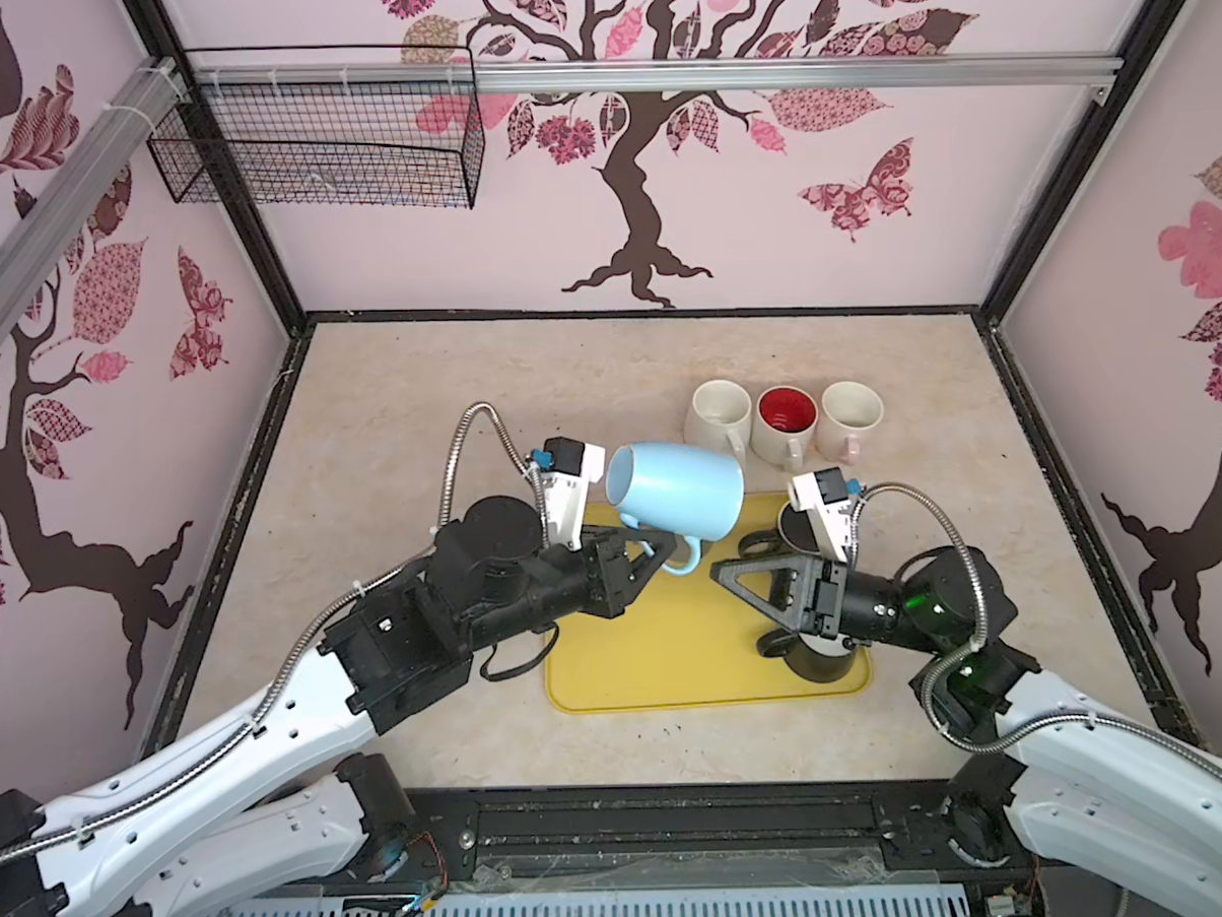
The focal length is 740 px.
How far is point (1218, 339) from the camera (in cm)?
82.5
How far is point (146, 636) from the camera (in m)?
0.884
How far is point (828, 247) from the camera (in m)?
1.192
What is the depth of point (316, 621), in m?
0.513
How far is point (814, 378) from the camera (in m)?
1.158
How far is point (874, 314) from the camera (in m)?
1.221
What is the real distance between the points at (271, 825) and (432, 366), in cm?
70.6
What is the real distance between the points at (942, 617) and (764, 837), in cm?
35.9
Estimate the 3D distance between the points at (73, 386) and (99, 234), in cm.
17.3
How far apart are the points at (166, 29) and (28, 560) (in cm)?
61.5
